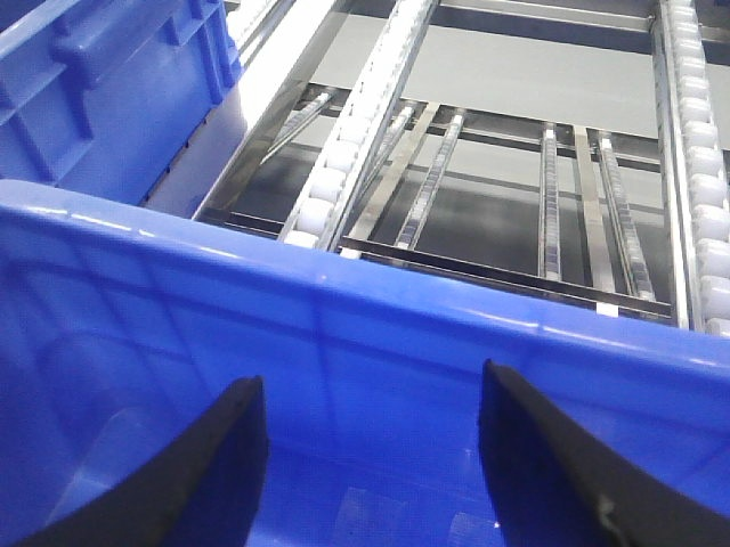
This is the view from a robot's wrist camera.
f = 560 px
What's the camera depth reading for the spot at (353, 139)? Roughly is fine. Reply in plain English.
The spot at (353, 139) sits about 466 millimeters away.
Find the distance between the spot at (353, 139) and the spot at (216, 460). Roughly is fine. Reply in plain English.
404 millimeters or so.
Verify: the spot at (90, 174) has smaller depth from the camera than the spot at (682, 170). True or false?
True
